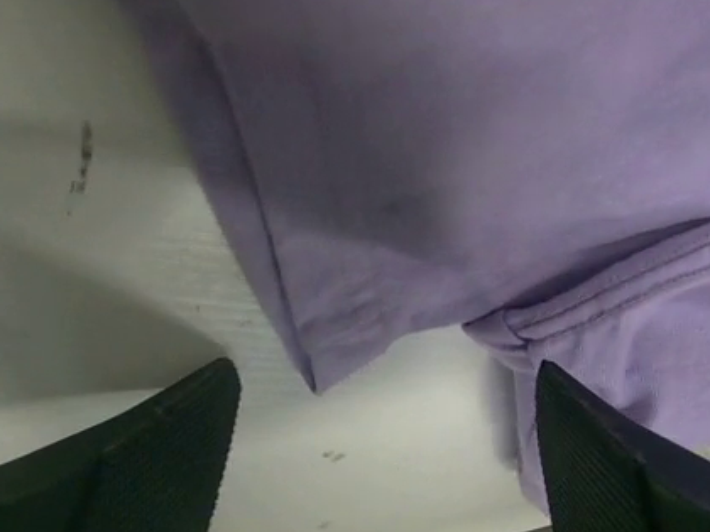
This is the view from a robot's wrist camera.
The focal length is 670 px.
(1) In this picture, how far from the camera is the surface at [117, 7]? I need it in mm.
Solution: 95
(2) In this picture, how far from the camera is the surface at [278, 433]? I need it in mm.
Solution: 174
(3) Tell me the distance from the camera to the surface at [678, 318]. I need it in mm.
Solution: 160
(4) what is distance of the surface at [519, 222] to the camera
I need it in mm.
Solution: 135
(5) camera to the surface at [680, 171] distance pls
I need it in mm.
Solution: 132
(6) Based on this photo, what's the distance between the surface at [479, 470] and the surface at [680, 171]? I need it in mm.
Solution: 153
(7) Distance of the surface at [117, 7] relative to the surface at [278, 433]? I need it in mm.
Solution: 113
